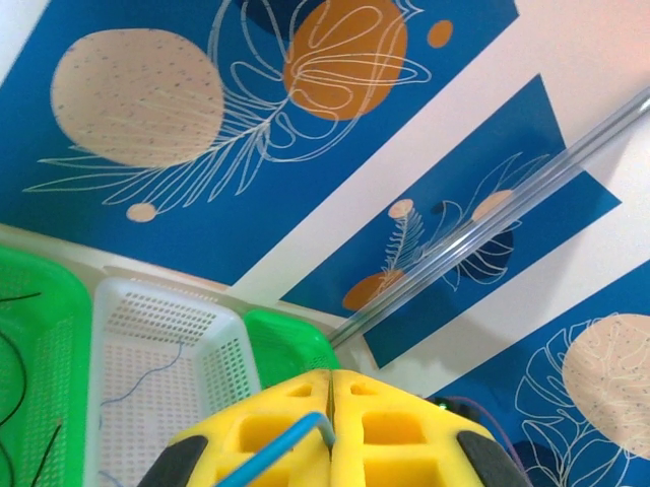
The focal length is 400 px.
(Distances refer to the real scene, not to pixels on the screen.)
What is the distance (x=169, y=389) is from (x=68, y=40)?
1.649 ft

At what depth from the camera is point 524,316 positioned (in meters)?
0.804

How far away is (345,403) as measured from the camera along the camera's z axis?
74 mm

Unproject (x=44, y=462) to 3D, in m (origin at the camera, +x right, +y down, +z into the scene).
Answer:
(-0.295, 0.230, 0.414)

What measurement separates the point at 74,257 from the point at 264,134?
31.5 centimetres

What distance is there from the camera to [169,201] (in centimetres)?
54.1

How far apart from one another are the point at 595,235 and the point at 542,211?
110 millimetres

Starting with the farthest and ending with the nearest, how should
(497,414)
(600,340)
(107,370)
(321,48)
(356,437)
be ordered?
1. (497,414)
2. (600,340)
3. (107,370)
4. (321,48)
5. (356,437)

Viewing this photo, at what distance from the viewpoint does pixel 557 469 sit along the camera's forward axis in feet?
2.291

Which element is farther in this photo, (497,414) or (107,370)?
(497,414)

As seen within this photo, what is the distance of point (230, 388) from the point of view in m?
0.660

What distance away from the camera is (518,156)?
769 mm

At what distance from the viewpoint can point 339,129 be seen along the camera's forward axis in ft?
1.834

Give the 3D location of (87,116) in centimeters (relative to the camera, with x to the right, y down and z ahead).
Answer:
(-25.2, -13.4, 41.9)

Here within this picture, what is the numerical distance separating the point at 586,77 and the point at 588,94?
0.049 m

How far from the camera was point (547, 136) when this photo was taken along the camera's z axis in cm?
75.5

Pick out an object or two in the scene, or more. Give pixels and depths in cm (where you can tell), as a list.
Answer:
- blue cable (274, 453)
- white basket (218, 350): 70.8 cm

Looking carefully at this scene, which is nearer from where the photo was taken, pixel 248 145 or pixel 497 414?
pixel 248 145
